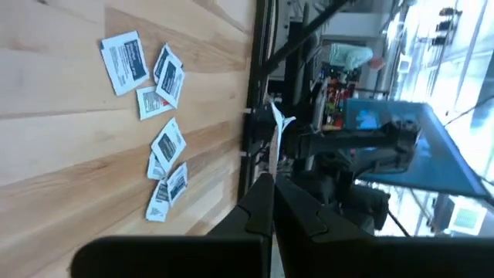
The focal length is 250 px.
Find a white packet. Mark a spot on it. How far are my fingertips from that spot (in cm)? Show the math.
Where the fingertips would meet: at (271, 182), depth ≈ 10.9 cm
White packet: at (122, 53), depth ≈ 23.5 cm
Forward = object depth - fingertip depth = 23.5 - 10.9 = 12.6 cm
Right of the fingertips ≈ -12.9 cm
Down from the fingertips ≈ -10.0 cm
Straight-line distance = √(forward² + right² + down²) = √(12.6² + (-12.9)² + (-10.0)²) = 20.6 cm
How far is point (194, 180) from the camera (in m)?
0.421
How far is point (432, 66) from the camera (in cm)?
346.6
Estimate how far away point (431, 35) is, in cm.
342.9
